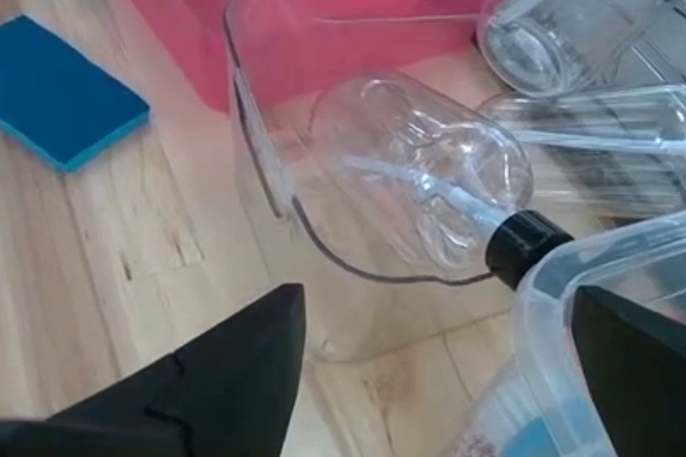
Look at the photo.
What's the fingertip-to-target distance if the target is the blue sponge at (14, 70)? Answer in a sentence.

The straight-line distance between the gripper tips and the blue sponge at (14, 70) is 322 millimetres.

